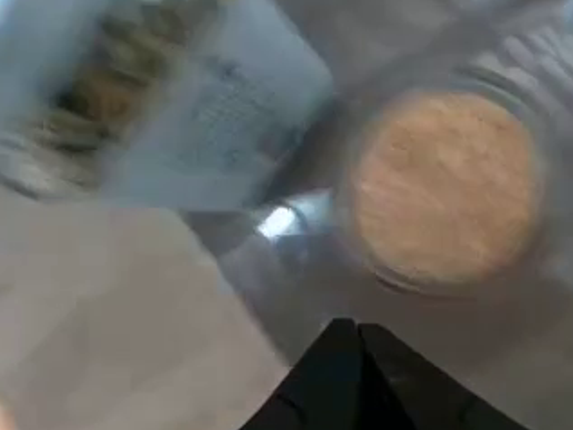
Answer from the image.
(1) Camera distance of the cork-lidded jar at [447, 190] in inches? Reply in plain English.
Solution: Maybe 3.9 inches.
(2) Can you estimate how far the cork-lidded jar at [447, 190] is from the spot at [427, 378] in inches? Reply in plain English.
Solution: It comes to 1.3 inches.
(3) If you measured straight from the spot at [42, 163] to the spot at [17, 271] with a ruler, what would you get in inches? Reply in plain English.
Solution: I'd say 4.8 inches.
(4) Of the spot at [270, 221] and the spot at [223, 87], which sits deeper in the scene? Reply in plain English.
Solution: My answer is the spot at [270, 221].
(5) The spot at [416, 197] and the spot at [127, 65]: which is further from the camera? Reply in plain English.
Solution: The spot at [416, 197] is further away.
